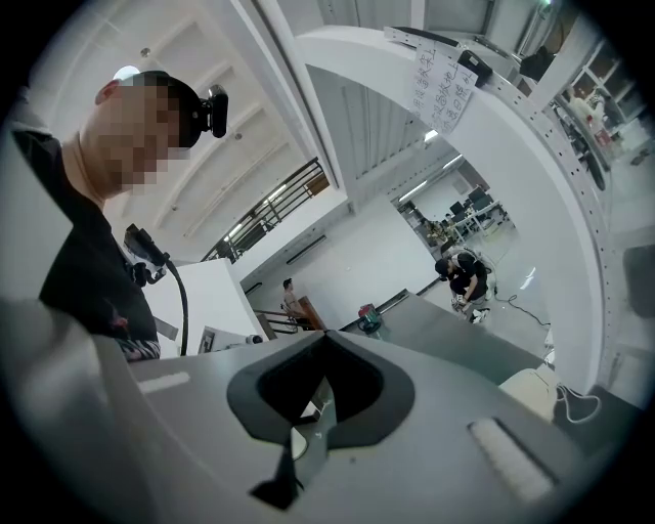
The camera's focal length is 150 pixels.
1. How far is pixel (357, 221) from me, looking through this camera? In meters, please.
Close to 3.971 meters.
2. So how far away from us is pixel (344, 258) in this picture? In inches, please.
Somewhere near 154.5 inches.
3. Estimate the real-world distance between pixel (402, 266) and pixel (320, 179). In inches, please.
Around 111.9 inches.
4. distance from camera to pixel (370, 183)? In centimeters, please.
It's roughly 295.2 centimeters from the lens.
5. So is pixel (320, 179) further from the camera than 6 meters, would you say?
No.
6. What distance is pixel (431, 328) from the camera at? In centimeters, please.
Pixel (431, 328) sits about 165.6 centimeters away.
